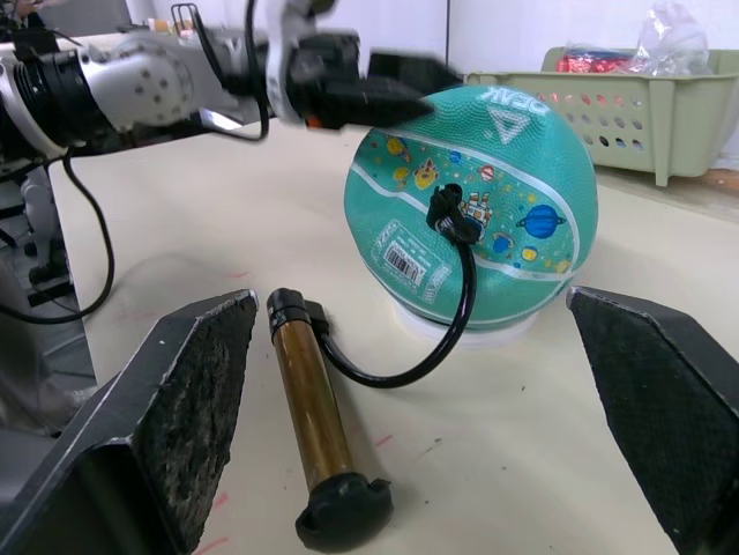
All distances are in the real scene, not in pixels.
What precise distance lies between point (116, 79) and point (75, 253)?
244mm

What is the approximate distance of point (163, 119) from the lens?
0.322 m

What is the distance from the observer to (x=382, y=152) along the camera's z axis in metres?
0.324

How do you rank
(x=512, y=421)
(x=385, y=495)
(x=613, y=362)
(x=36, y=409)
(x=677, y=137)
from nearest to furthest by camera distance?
(x=613, y=362) < (x=385, y=495) < (x=512, y=421) < (x=677, y=137) < (x=36, y=409)

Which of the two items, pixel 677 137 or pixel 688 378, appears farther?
pixel 677 137

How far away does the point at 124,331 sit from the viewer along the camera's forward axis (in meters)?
0.358

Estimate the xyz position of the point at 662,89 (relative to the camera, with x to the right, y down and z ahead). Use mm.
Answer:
(302, -191, 462)

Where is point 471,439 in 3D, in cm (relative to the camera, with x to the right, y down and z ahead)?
(5.7, 9.4, 25.6)

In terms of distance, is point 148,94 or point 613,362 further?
point 148,94

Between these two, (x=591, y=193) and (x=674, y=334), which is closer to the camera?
(x=674, y=334)

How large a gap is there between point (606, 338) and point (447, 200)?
0.629ft

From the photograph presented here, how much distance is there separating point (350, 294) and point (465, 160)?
5.74 inches

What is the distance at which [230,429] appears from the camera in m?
0.084

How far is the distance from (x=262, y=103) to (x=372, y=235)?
120 millimetres

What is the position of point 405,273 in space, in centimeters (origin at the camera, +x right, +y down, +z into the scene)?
(2.3, 0.0, 29.6)

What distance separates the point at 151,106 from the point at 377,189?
0.167 meters

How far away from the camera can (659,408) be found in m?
0.072

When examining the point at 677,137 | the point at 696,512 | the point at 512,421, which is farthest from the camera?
the point at 677,137

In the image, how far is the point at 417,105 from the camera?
0.885 ft

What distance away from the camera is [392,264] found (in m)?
0.301

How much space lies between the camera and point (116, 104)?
304 mm

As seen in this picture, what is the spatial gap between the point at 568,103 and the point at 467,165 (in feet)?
1.053

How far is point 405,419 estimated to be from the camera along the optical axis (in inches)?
10.71
